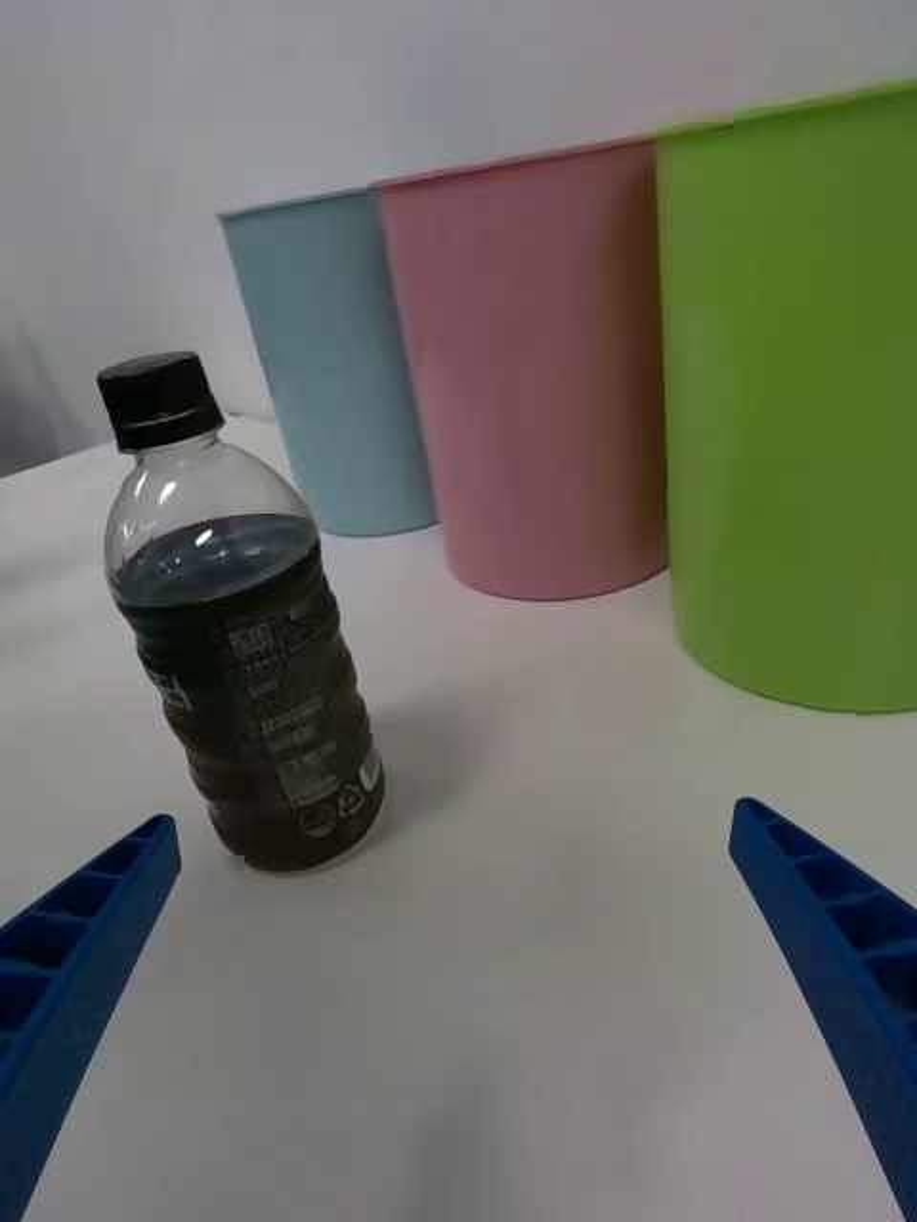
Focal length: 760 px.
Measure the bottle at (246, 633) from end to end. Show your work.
Real size: about 18.5 cm
Edge pixels: (128, 363), (341, 851)
Apparent size = sqrt((341 - 128)^2 + (851 - 363)^2) = 532 px
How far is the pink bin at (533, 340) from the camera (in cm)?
37.7
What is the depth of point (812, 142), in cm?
21.6
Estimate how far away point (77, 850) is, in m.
0.313
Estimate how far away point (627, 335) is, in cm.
36.1
